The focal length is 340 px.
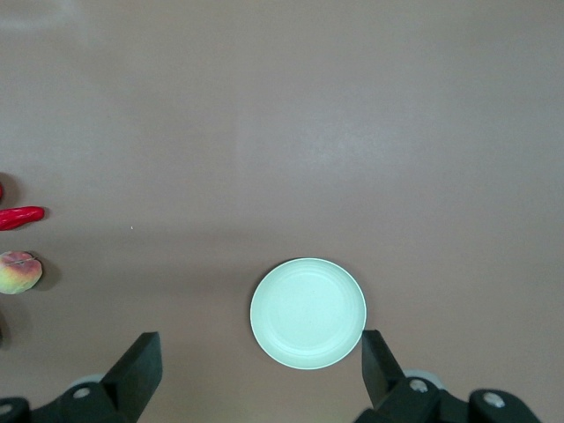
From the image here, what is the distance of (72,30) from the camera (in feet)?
2.04

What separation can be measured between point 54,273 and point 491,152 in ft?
2.88

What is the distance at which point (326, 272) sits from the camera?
659mm

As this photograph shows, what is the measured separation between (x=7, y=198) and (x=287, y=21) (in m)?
0.63

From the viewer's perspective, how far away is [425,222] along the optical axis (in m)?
0.66

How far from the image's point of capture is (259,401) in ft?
2.28

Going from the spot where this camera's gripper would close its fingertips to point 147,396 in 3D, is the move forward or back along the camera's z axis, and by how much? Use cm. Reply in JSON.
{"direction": "back", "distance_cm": 3.1}

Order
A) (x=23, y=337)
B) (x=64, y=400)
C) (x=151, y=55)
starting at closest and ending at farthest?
(x=64, y=400), (x=151, y=55), (x=23, y=337)

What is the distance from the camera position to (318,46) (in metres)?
0.62

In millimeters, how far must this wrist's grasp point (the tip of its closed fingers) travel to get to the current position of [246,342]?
559

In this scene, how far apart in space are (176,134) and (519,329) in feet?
2.55

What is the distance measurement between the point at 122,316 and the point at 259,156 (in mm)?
418

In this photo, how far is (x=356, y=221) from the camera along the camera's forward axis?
657 mm

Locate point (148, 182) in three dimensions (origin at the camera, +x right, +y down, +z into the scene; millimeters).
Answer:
(-259, -57, 649)

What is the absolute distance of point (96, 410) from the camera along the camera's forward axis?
95 mm

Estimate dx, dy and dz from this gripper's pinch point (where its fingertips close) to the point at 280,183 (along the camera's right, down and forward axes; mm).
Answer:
(4, -115, 486)

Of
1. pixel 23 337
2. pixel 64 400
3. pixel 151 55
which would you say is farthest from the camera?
pixel 23 337

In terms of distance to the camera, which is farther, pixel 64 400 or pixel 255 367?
pixel 255 367

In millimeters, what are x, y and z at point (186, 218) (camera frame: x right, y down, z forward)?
(-188, 12, 656)

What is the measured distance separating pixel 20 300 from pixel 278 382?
21.29 inches

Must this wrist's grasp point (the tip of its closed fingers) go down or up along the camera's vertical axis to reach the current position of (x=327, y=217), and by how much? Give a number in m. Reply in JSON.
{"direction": "up", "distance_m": 0.051}

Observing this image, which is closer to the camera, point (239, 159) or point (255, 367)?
point (239, 159)

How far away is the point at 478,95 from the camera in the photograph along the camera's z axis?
2.074 feet

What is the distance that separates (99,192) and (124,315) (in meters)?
0.25

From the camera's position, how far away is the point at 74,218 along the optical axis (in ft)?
2.15

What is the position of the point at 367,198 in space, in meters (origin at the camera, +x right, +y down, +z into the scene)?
(0.158, -0.027, 0.653)

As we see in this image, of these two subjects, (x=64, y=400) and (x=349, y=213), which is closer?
(x=64, y=400)
